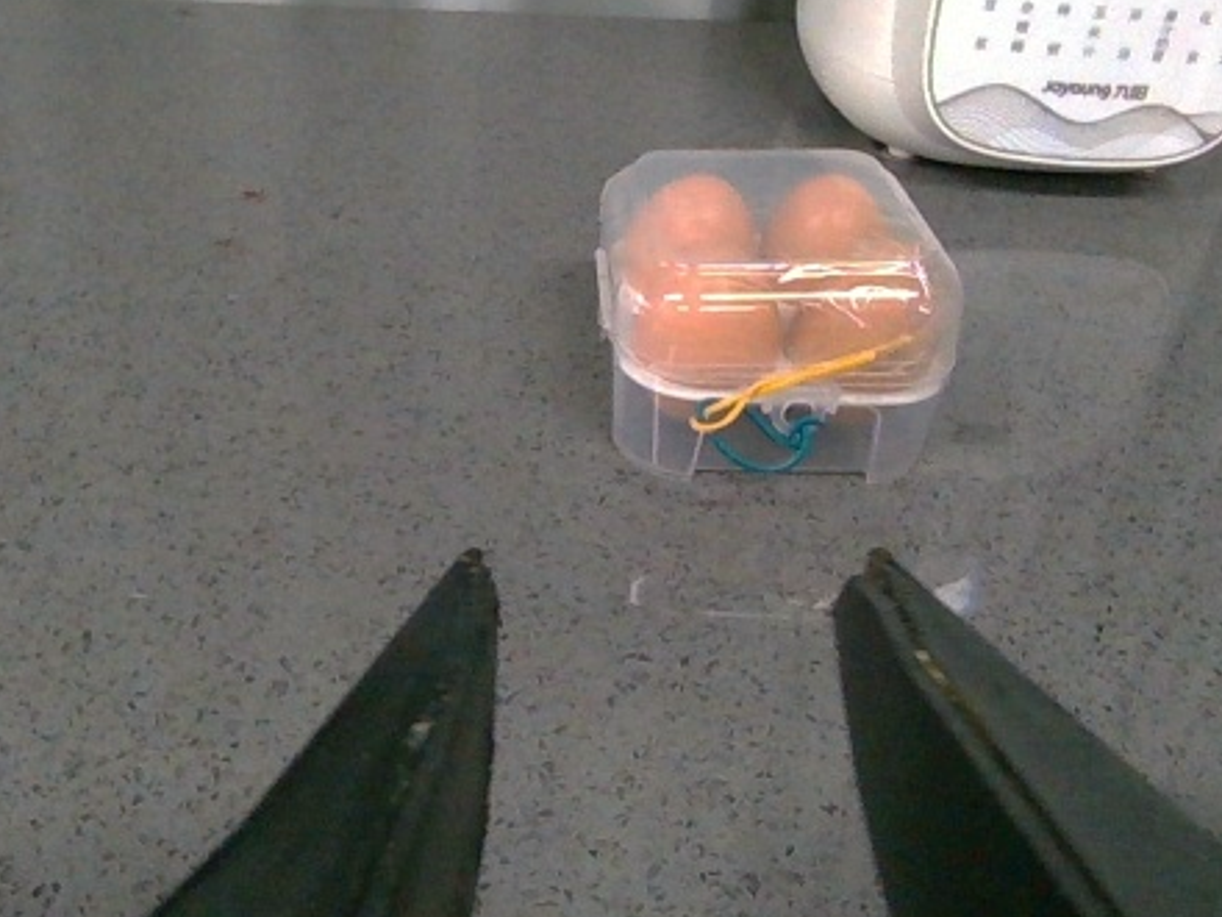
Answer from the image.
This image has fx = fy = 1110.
Operator: i need the depth for the box
Give it in millimeters.
Robot: 301 millimeters.
Operator: i need the depth for the egg at column 704, row 323
Give it in millimeters.
Robot: 302 millimeters.
Operator: If you measured straight from the box at column 776, row 282 to the egg at column 704, row 323 with a ruler, what would you get? Give it in millimeters.
Robot: 22 millimeters.
Operator: Check whether the width of the egg at column 704, row 323 is under 90 millimeters. True or false?
Robot: True.
